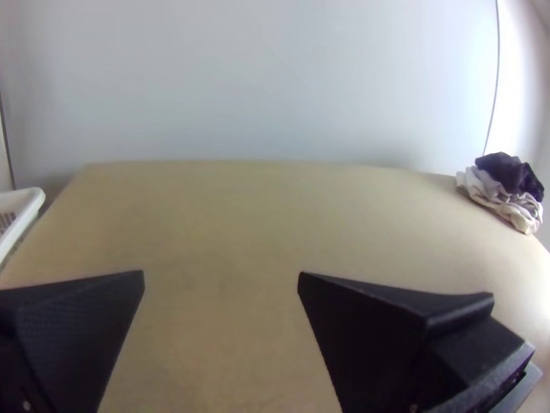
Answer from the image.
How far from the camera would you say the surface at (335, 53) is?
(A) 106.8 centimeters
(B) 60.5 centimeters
B
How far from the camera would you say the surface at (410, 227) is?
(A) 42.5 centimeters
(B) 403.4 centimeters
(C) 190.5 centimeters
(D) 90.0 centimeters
A
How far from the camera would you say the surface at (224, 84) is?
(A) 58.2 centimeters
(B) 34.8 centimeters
A
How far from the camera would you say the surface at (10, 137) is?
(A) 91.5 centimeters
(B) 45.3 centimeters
B
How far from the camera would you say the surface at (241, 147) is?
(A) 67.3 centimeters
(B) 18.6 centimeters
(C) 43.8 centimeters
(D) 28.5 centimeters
A
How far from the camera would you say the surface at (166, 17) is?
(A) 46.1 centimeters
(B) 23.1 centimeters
A
